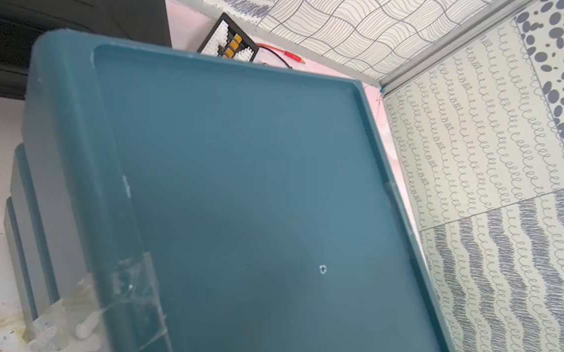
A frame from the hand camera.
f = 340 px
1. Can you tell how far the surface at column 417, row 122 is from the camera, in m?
Approximately 0.807 meters.
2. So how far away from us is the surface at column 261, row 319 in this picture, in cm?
It's about 12.3 centimeters away.
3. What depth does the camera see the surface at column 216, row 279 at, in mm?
117 millimeters or so.
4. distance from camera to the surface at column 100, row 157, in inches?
Close to 4.1 inches.
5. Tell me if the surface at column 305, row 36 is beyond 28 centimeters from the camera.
yes
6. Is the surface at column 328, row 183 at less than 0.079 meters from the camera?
no
